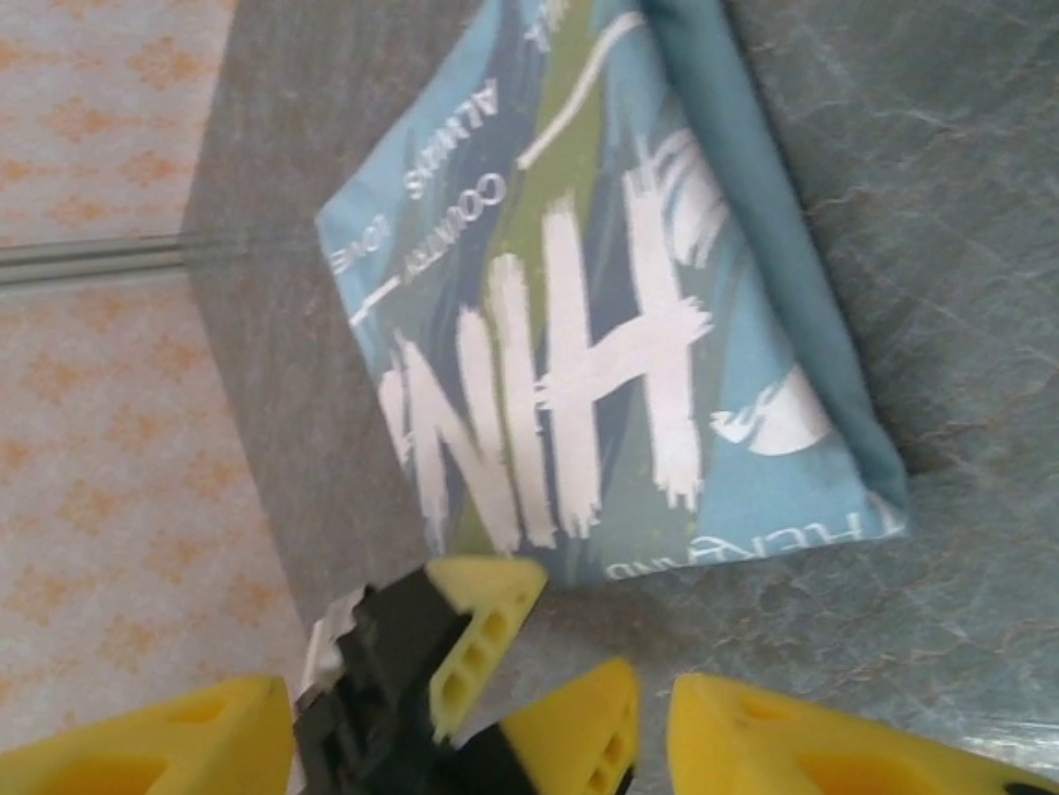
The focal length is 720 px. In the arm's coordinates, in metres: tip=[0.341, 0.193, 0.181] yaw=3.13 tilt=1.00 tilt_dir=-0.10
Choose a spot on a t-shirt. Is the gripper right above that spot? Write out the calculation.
T-shirt: at (617, 334)
Where the gripper would land: (1033, 447)
Error right in the image ≈ -0.106 m
Error up in the image ≈ 0.011 m
Image right, in the arm's axes = (cos(yaw), sin(yaw)) = (cos(3.13), sin(3.13)) = (-1.000, 0.012)
Image up, in the arm's axes = (-sin(yaw), cos(yaw)) = (-0.012, -1.000)
Move = error right * image right + error up * image up = -0.106 * (-1.000, 0.012) + 0.011 * (-0.012, -1.000) = (0.106, -0.012) m
Goal = tip + move = (0.341, 0.193) + (0.106, -0.012) = (0.447, 0.181) m
Length of the move = sqrt(0.106^2 + (-0.012)^2) = 0.107 m
Lined up (within 0.02 m)? 0.107 >= 0.02, so no
